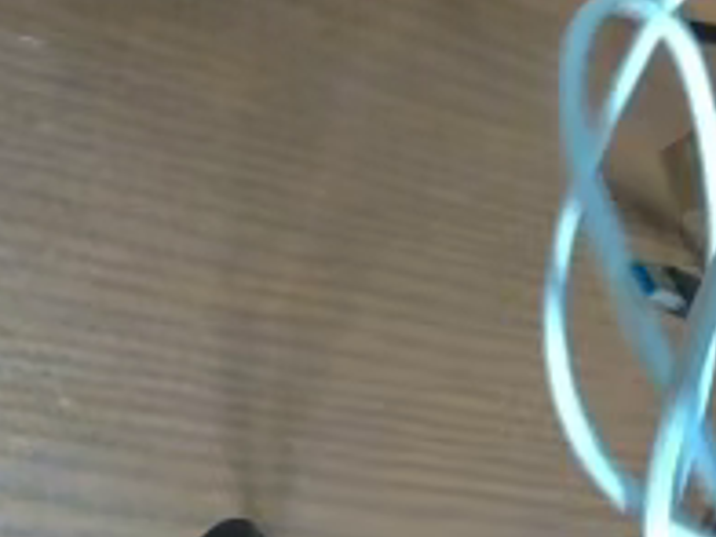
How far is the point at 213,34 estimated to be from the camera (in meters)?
0.268

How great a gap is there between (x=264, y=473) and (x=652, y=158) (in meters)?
0.135

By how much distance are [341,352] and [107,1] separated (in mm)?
99

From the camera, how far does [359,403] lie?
30.1 centimetres

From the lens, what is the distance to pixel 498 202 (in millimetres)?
309

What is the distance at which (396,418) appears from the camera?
12.05 inches

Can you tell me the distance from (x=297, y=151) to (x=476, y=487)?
105mm

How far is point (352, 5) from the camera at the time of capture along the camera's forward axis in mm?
281

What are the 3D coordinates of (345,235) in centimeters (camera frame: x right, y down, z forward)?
(-0.2, -0.8, 29.1)

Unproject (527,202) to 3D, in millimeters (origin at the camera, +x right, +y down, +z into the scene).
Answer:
(45, -17, 312)

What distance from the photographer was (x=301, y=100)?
0.280 metres

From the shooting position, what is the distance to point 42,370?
0.266m

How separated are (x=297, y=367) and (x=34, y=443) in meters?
0.059

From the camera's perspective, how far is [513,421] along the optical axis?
0.323 metres

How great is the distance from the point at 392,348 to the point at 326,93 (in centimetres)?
6.6

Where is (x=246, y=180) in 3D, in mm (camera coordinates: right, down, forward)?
(-24, -20, 278)

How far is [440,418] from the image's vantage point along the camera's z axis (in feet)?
1.025
